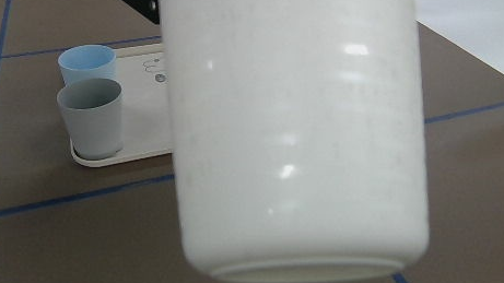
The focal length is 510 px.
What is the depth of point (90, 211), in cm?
56.0
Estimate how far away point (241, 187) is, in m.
0.125
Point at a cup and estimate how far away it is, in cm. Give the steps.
Pixel: (90, 103)
Edge pixels: (89, 79), (89, 158)
Apparent size = 158 - 79 = 79 px
Physical size ~ 10.1 cm
Depth = focal length * physical size / apparent size = 510 * 10.1 / 79 = 65.2 cm
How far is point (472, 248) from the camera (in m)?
0.518
